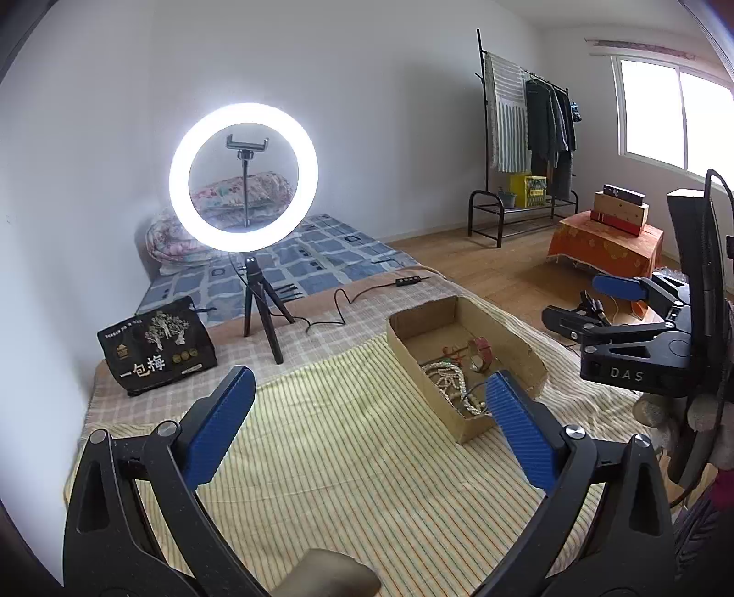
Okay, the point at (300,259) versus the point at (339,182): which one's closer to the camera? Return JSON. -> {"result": "point at (300,259)"}
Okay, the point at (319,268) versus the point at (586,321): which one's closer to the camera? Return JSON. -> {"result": "point at (586,321)"}
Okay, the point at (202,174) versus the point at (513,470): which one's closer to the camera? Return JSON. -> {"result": "point at (513,470)"}
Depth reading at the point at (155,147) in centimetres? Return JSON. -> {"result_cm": 112.1}
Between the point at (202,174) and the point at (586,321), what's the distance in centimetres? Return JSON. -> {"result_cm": 174.8}
